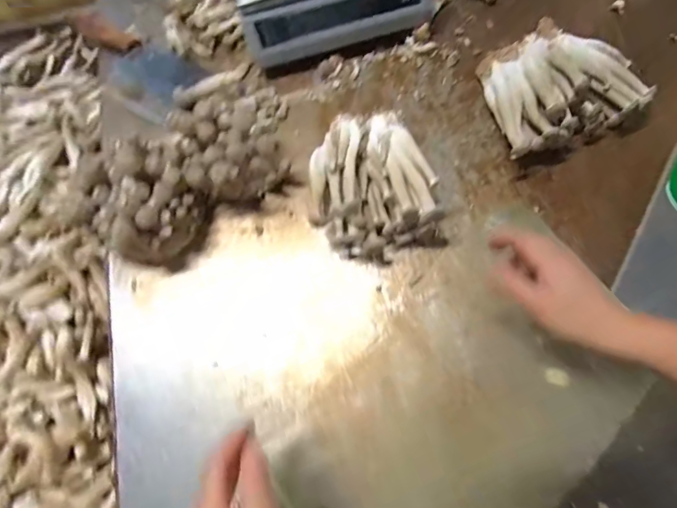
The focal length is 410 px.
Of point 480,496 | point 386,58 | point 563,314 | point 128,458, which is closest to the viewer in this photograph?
point 563,314

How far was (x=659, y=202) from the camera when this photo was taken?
49.7cm

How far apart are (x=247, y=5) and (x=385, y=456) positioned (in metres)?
0.573

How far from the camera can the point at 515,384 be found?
1.509 ft

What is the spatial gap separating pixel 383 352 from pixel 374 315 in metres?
0.046

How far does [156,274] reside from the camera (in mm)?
557

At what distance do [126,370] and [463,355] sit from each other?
0.404m

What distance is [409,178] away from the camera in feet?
1.553

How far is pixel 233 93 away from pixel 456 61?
32.5cm

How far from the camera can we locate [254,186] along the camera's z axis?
0.555 meters

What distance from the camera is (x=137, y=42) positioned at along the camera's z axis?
0.652 m

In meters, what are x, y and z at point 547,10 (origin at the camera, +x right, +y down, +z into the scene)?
(0.335, -0.388, 0.629)

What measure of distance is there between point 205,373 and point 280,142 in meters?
0.316

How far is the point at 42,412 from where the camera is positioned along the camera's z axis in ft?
1.914

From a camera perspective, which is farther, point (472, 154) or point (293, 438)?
point (472, 154)

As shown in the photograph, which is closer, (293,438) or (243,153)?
(293,438)

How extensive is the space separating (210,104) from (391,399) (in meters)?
0.422

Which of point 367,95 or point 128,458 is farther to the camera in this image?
point 367,95

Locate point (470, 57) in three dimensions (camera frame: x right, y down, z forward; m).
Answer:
(0.194, -0.288, 0.588)

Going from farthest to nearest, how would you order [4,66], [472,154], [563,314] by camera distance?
1. [4,66]
2. [472,154]
3. [563,314]

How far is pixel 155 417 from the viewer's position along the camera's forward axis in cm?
50.3

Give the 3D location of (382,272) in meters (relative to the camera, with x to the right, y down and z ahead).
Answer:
(0.057, 0.023, 0.519)

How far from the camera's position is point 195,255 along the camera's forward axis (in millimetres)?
560
